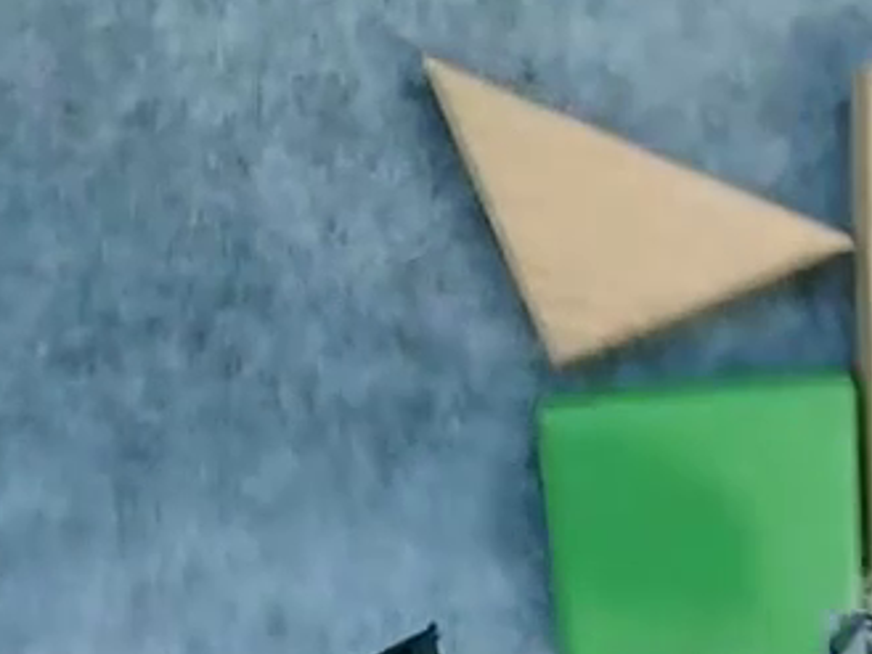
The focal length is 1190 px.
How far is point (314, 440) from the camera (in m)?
0.14
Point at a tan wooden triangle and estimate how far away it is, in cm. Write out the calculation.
Position in the image: (605, 231)
Endpoints: (550, 359), (641, 147)
Size in pixels = sqrt((641 - 550)^2 + (359 - 147)^2) = 231 px
Actual size ≈ 2.4 cm
Distance from the camera = focal length * actual size / size in pixels = 1190 * 2.4 / 231 = 12.4 cm
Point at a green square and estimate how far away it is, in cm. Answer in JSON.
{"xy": [703, 525], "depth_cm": 13.6}
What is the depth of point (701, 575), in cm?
13.8
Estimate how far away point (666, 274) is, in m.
0.13
